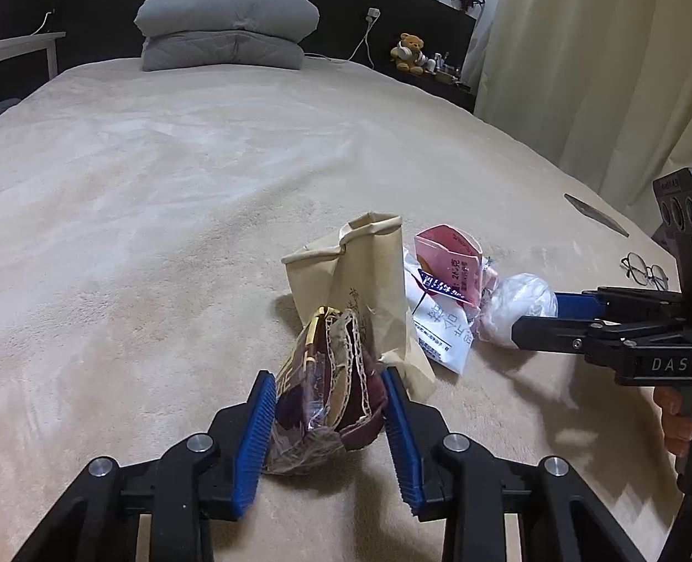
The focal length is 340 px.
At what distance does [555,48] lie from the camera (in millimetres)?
1172

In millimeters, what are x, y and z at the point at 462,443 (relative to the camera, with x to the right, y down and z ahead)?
(30, 40, 75)

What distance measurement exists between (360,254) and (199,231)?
4.89 inches

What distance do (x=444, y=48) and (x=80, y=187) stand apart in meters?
2.273

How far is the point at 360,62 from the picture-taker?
63.33 inches

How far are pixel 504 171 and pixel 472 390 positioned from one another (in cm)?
48.5

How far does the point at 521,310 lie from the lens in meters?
0.177

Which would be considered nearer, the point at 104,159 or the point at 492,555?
the point at 492,555

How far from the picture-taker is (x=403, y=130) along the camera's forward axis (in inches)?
21.57

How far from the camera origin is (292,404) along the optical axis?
0.341ft

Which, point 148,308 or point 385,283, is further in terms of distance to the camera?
point 148,308

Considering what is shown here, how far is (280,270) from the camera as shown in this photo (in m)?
0.208

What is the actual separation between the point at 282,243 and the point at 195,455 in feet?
0.560

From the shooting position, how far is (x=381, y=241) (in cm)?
13.7

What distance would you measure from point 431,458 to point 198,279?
16.0 centimetres

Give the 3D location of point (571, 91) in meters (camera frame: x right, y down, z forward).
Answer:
(1.099, -0.927, 1.197)

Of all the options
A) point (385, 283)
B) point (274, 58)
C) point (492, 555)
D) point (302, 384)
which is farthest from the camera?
point (274, 58)

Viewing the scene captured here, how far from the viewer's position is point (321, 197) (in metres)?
0.275

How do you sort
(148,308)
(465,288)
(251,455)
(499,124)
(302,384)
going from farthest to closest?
(499,124) → (465,288) → (148,308) → (302,384) → (251,455)

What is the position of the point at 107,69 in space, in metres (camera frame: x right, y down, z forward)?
(-0.859, -0.797, 0.845)

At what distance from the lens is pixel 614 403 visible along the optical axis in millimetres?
180

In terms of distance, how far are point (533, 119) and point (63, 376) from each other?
6.422 feet

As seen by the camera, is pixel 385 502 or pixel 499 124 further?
pixel 499 124
